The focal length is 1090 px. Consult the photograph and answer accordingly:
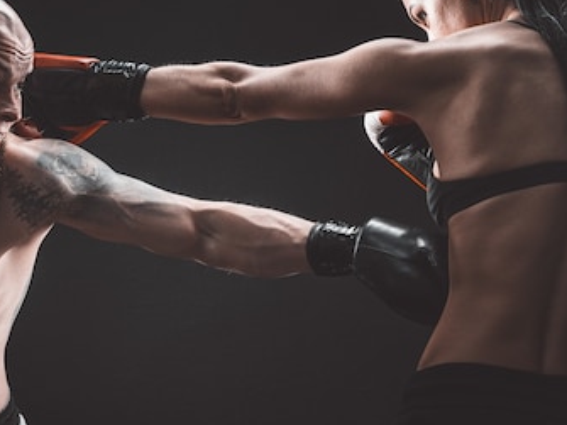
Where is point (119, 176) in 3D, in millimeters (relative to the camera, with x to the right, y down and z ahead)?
(-366, -79, 2405)

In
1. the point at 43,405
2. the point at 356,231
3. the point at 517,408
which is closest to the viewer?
the point at 517,408

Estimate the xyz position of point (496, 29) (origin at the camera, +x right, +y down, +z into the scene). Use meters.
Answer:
(0.34, -0.29, 1.76)

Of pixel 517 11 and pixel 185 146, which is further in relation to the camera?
pixel 185 146

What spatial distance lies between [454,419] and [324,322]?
2075 mm

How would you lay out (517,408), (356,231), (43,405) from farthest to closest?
(43,405), (356,231), (517,408)

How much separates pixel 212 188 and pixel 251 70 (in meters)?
1.86

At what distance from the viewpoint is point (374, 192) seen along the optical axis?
3702mm

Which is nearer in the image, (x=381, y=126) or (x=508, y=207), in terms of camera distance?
(x=508, y=207)

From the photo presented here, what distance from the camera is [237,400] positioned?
3686mm

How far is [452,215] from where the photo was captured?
172cm

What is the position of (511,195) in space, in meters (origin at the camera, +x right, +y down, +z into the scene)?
(0.34, -0.03, 1.65)

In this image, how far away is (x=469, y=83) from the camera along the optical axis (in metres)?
1.70

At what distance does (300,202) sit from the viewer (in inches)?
146

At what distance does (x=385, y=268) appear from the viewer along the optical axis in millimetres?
1912

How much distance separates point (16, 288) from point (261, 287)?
1505 mm

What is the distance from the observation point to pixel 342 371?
3.66 metres

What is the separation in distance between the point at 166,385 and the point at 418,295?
6.62 ft

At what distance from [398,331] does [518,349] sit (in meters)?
2.06

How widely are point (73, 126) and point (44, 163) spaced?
364mm

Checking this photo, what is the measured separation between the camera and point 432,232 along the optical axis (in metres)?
1.88

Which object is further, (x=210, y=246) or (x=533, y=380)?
(x=210, y=246)

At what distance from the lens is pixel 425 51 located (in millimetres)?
1725
